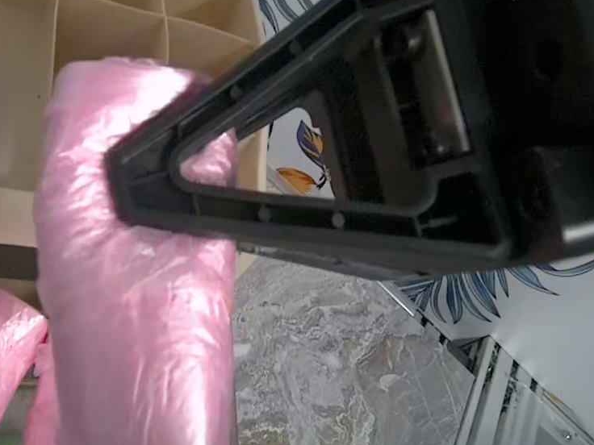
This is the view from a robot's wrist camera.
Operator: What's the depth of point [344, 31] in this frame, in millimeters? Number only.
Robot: 138
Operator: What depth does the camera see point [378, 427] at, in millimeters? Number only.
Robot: 573
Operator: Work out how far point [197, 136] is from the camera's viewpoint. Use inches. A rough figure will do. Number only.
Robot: 5
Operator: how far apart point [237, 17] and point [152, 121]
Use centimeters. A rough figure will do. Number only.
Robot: 20
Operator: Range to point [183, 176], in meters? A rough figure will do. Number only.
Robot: 0.13
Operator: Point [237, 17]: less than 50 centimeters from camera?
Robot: Yes.
